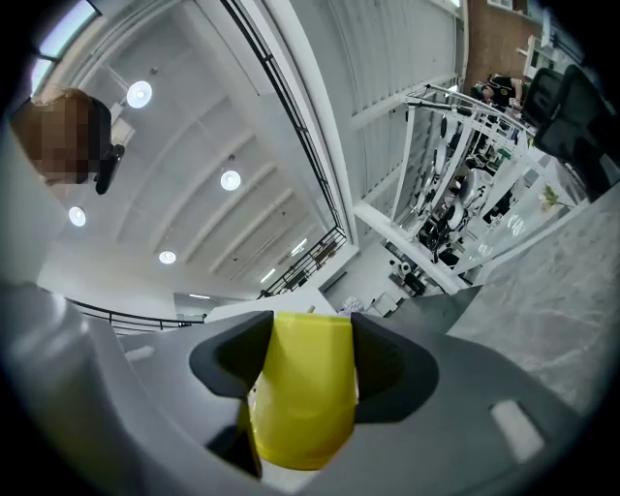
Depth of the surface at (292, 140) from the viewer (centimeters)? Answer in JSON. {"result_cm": 400.2}
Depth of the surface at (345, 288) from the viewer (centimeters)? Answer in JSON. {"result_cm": 535.5}
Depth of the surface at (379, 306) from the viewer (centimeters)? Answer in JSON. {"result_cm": 472.6}
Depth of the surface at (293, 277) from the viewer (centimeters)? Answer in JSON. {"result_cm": 577.0}
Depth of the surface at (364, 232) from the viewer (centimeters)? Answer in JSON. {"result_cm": 460.2}
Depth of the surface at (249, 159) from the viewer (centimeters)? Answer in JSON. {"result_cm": 454.4}
